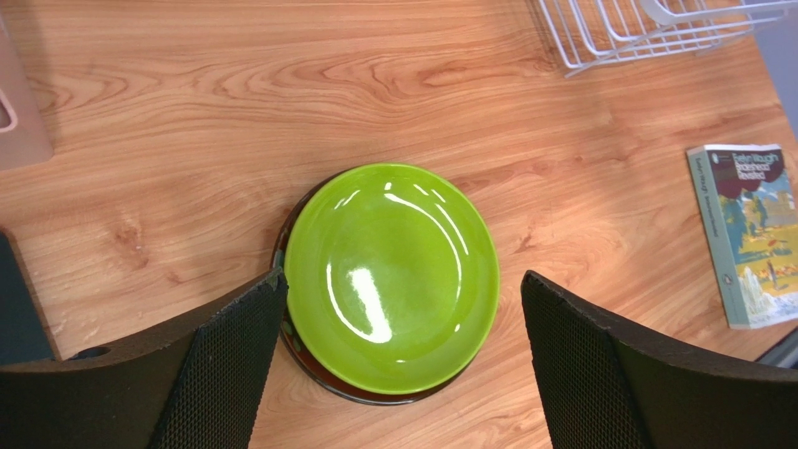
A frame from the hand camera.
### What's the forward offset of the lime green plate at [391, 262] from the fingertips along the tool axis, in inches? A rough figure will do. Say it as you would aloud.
three inches

